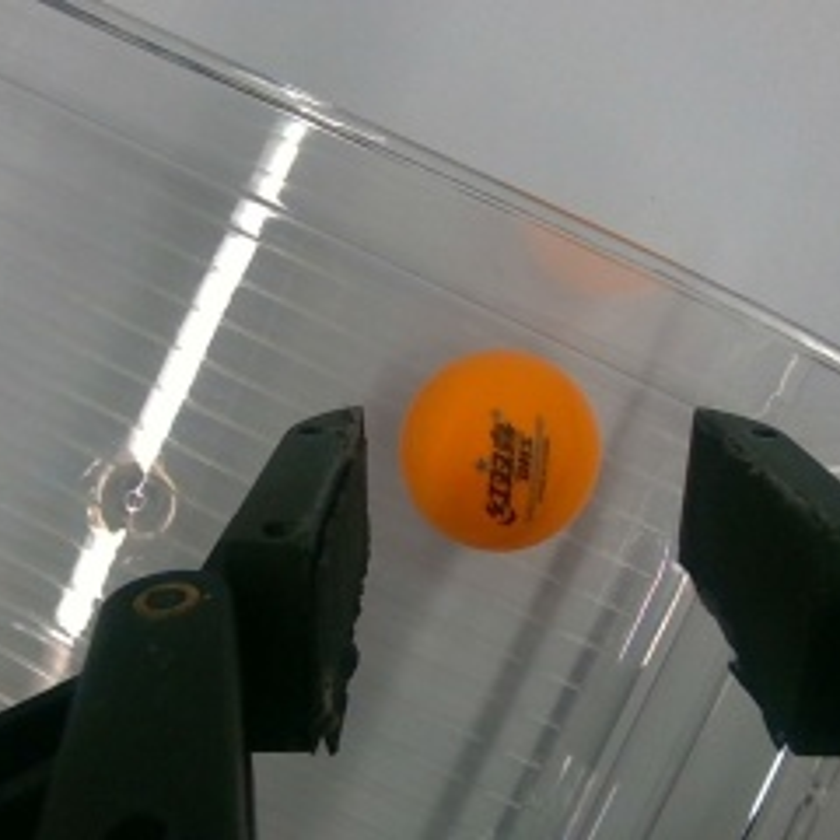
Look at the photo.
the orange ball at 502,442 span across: 3.6 centimeters
